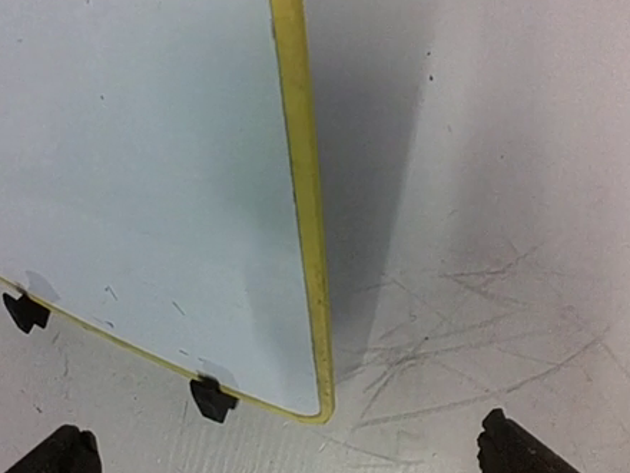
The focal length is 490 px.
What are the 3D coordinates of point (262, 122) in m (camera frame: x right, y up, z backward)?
(-0.013, 0.028, -0.120)

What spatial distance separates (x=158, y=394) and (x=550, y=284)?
232 millimetres

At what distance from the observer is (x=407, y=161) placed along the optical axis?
0.278 meters

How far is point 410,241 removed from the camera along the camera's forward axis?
0.872 ft

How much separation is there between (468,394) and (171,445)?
172mm

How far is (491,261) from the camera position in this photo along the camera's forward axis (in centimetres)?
25.2

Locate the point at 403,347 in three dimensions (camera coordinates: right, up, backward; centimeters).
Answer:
(4.6, -5.8, -25.2)

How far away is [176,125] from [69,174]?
6.8cm

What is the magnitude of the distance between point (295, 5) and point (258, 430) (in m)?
0.226

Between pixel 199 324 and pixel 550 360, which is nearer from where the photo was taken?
pixel 199 324

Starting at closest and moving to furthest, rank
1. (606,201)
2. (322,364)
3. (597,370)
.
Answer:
(322,364) < (597,370) < (606,201)

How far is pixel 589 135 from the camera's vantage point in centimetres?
25.3

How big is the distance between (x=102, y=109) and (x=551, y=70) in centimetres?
25.6

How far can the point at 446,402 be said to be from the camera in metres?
0.239

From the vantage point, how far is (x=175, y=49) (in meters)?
0.115

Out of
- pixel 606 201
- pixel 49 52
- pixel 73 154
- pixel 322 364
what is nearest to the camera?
pixel 49 52

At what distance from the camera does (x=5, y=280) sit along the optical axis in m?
0.296

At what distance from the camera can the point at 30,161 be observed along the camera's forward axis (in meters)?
0.178

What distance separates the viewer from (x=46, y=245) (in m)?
0.224

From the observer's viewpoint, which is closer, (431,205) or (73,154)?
(73,154)

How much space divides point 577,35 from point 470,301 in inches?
7.31

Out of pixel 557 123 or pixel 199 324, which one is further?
pixel 557 123

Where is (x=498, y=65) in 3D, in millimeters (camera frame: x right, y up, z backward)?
(115, 104, -279)
